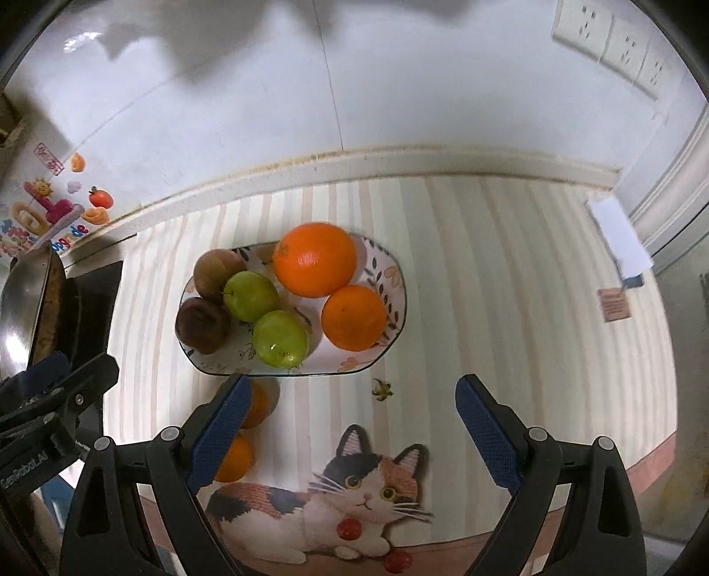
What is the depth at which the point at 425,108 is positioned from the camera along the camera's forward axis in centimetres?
26.8

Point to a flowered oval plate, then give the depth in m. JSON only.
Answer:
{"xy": [399, 283], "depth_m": 0.279}

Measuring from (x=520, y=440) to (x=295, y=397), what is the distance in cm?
24.8

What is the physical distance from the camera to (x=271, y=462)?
0.25 meters

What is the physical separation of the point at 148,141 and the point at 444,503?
0.58 metres

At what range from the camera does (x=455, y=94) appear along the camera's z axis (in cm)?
24.3

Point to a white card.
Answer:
(621, 236)

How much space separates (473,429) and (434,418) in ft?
0.60

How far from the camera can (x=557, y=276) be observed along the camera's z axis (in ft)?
0.95

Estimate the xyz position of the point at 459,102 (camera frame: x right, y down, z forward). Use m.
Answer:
(0.134, -0.246, 0.254)

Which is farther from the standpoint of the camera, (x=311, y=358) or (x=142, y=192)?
(x=142, y=192)

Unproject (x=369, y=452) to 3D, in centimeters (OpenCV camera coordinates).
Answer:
(1.8, 15.4, 24.8)

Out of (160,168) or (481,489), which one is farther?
(160,168)

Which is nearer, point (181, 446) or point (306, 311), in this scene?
point (181, 446)

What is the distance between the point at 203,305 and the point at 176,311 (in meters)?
0.12

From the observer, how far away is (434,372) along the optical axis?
27.1cm

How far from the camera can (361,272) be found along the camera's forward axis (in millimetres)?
309

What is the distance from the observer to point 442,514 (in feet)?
0.70

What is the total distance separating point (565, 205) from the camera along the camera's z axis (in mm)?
325
